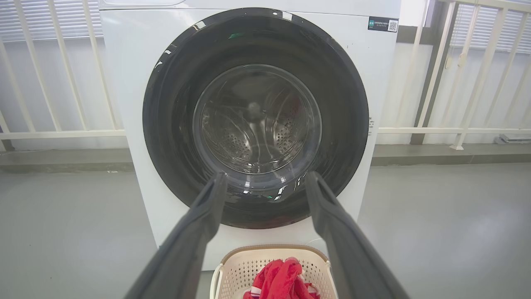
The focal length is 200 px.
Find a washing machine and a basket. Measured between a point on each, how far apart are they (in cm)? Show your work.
Washing machine: pixel (249, 78), depth ~ 43.9 cm
Basket: pixel (246, 260), depth ~ 55.1 cm
Offset across the image ~ 45.8 cm
Depth offset = 55.1 - 43.9 = 11.2 cm
Straight-line distance = sqrt(offset across the image**2 + depth offset**2) = sqrt(45.8**2 + 11.2**2) = 47.1 cm
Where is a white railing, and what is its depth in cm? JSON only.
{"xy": [436, 130], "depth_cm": 146.7}
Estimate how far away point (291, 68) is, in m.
0.406
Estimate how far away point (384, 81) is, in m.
0.451
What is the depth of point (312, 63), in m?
0.394
